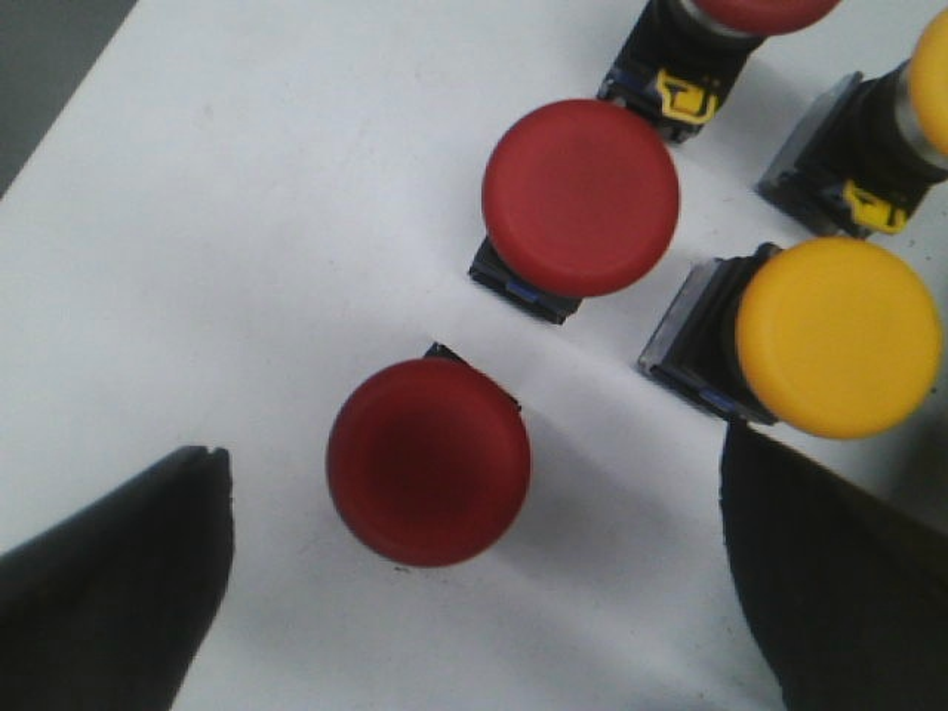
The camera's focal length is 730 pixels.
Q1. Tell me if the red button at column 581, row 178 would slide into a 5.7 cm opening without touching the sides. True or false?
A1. true

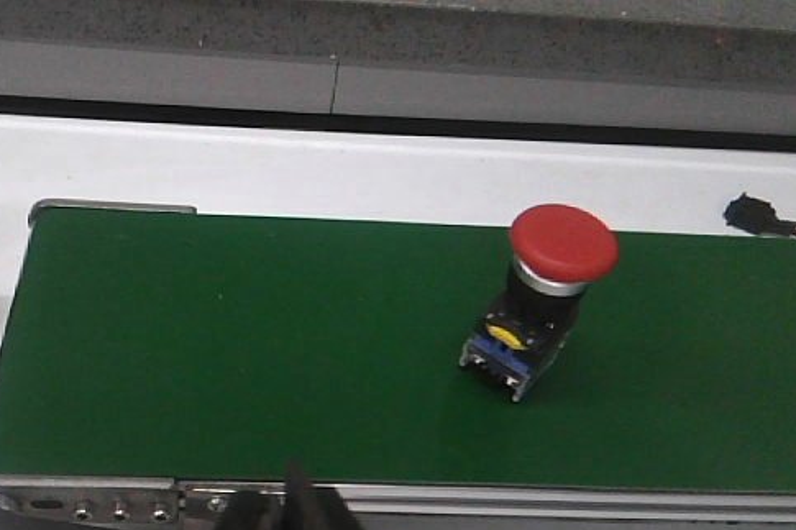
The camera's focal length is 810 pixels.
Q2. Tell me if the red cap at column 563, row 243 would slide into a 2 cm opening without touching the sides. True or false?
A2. false

